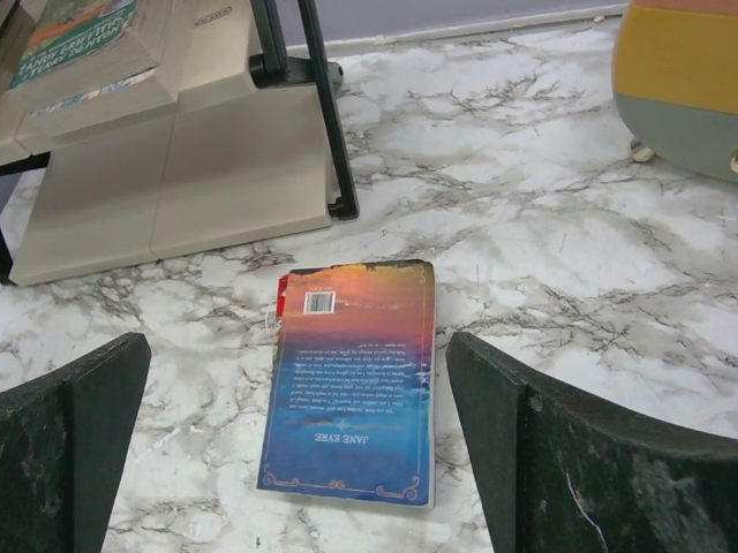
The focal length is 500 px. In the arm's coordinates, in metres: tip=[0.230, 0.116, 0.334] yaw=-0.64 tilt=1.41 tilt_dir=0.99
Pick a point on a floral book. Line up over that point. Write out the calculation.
Floral book: pixel (348, 421)
Going straight down, the gripper lands at: (429, 474)
Error right in the picture ~ -0.062 m
Error up in the picture ~ 0.047 m
Picture right, in the arm's axes = (cos(yaw), sin(yaw)) = (cos(-0.64), sin(-0.64)) = (0.802, -0.597)
Picture up, in the arm's axes = (-sin(yaw), cos(yaw)) = (0.597, 0.802)
Move = error right * picture right + error up * picture up = -0.062 * (0.802, -0.597) + 0.047 * (0.597, 0.802) = (-0.022, 0.075) m
Target = tip + move = (0.230, 0.116) + (-0.022, 0.075) = (0.208, 0.191) m
Length of the move = sqrt((-0.022)**2 + 0.075**2) = 0.078 m
Lined up to begin with (within 0.02 m)? 0.078 >= 0.02, so no
